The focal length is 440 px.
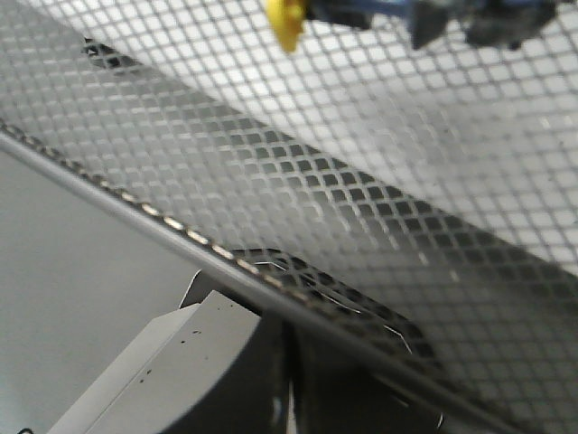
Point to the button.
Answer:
[360, 12]

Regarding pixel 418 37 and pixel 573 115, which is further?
pixel 573 115

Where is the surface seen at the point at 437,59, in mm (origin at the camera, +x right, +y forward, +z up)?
(60, 178, 58)

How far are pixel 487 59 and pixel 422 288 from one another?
0.313ft

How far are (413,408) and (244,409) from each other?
0.103 metres

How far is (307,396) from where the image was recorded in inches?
2.79

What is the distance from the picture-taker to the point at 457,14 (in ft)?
0.438

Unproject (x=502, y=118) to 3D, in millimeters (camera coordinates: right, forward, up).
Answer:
(84, 174, 34)

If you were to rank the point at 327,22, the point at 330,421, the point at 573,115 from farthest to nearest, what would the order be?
the point at 573,115, the point at 327,22, the point at 330,421

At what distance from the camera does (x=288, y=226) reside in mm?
201

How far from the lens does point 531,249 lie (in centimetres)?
17.8

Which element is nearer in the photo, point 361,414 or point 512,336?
point 361,414

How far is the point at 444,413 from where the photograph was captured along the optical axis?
0.395 feet

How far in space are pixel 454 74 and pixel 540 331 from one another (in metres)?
0.108

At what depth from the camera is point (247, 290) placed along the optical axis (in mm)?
125

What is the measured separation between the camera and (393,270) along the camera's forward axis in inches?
7.60

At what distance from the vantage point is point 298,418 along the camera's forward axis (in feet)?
0.316

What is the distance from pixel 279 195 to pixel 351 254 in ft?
0.137
